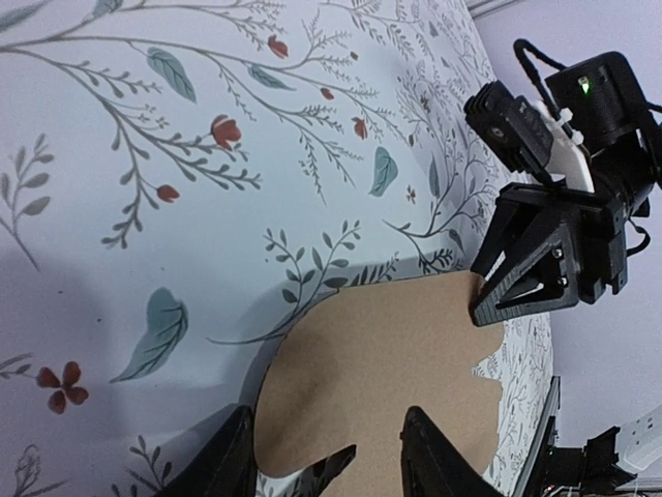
<question>Check whether the distance from the camera to pixel column 73, row 237 exceeds 17 cm.</question>
<answer>No</answer>
<question>Which one is less deep in the scene, pixel column 311, row 275 or pixel column 392, row 32?</question>
<answer>Pixel column 311, row 275</answer>
<question>depth from camera for pixel column 324, row 194</question>
<answer>13.8 cm</answer>
<question>How far is pixel column 627, row 353 from pixel column 392, row 32?</question>
<answer>67.5 cm</answer>
<question>Give me the range from the camera to pixel column 569, row 163.</question>
<answer>17.7 cm</answer>
<question>Quick one: depth of pixel column 627, row 353?</question>
<answer>47.3 cm</answer>
